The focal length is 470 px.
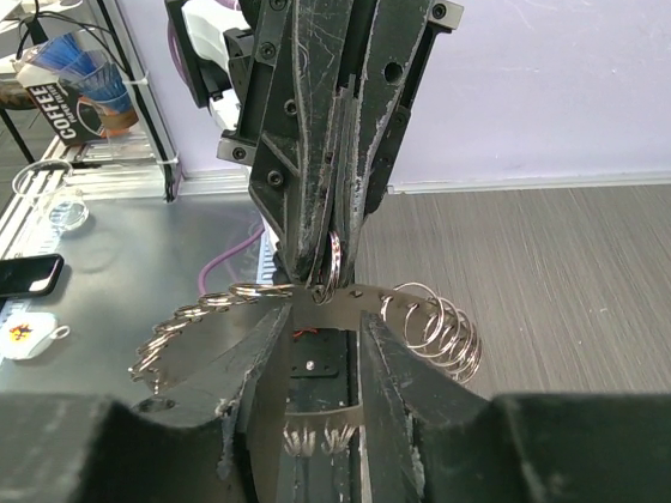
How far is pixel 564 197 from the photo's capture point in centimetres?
76.8

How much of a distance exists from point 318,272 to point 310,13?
9.0 centimetres

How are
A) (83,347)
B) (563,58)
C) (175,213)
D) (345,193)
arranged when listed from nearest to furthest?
(345,193), (83,347), (563,58), (175,213)

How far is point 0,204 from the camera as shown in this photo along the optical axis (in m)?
2.079

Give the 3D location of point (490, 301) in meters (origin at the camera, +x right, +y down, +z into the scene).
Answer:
(0.213, 0.068, 0.643)

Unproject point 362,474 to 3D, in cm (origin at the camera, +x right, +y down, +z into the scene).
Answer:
(2.9, 24.4, 50.3)

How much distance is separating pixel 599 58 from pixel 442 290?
0.419m

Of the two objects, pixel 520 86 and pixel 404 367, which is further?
pixel 520 86

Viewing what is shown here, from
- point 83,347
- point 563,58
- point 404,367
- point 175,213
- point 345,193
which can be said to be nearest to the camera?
point 404,367

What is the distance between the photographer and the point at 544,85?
0.733 m

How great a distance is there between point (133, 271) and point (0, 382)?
220 millimetres

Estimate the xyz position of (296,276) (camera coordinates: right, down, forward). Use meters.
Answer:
(-0.012, 0.007, 0.141)

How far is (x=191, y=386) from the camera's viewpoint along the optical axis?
3.29 inches

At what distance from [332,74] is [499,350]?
51.4 centimetres

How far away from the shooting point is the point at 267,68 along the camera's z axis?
0.191 m

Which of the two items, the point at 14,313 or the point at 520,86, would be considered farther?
the point at 520,86

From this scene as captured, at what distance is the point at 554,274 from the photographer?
0.666 metres

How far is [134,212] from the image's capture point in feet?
2.606

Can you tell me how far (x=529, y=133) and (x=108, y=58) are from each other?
0.695 m

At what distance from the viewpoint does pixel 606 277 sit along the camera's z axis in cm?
65.8

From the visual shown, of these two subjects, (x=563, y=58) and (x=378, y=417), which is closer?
(x=378, y=417)

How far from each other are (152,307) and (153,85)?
335 mm

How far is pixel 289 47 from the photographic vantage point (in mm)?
181
